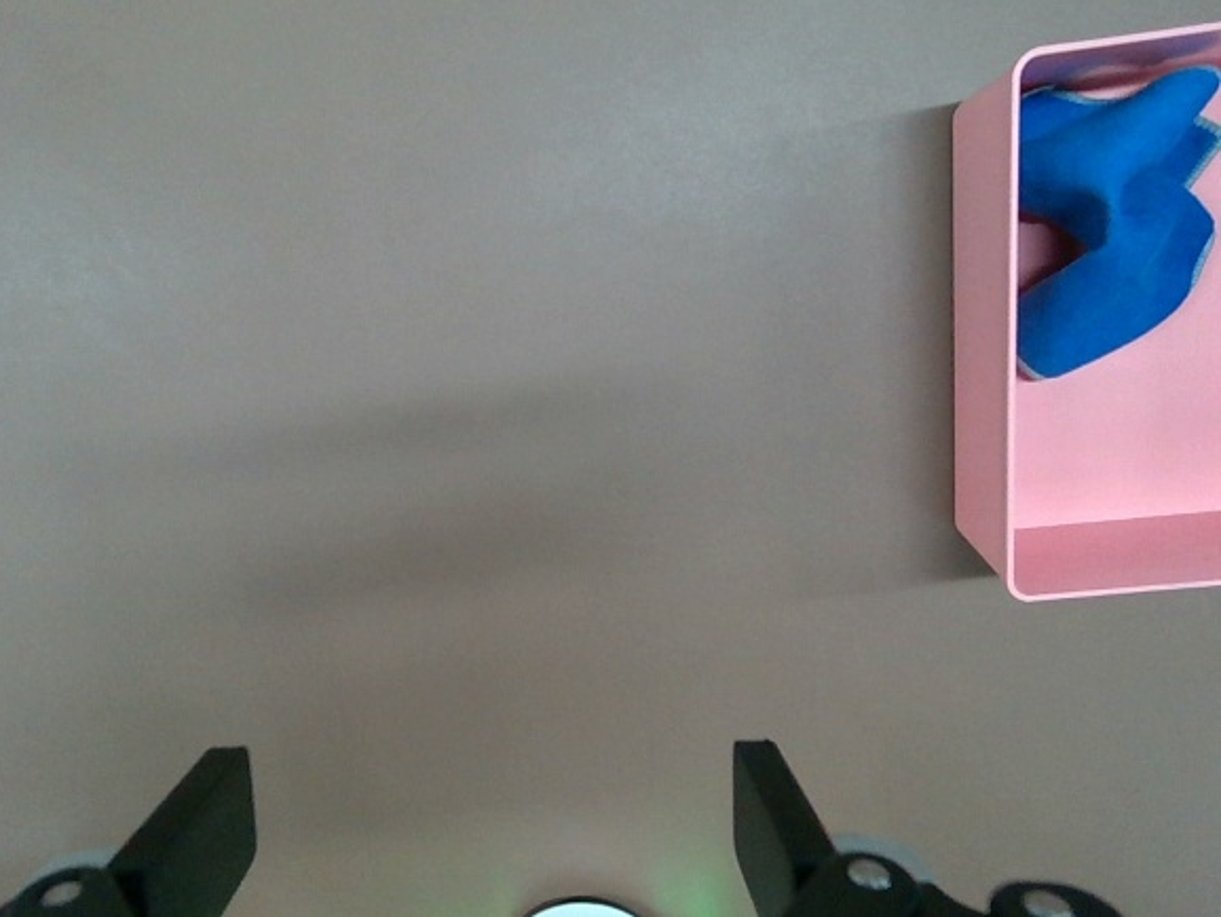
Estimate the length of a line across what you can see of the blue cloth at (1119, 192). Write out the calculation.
Physical span: about 15.4 cm
Opposite edges: (1116, 349), (1121, 99)
Span in the image = sqrt((1121 - 1116)^2 + (349 - 99)^2) = 250 px
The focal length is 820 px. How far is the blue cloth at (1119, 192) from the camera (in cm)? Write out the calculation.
Depth = focal length * physical span / span in the image = 820 * 15.4 / 250 = 50.5 cm
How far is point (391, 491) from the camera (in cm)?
62.2
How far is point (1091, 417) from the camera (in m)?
0.577
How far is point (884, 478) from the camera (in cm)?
59.8
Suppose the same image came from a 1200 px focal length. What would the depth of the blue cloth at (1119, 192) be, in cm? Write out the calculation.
Depth = focal length * physical span / span in the image = 1200 * 15.4 / 250 = 73.9 cm
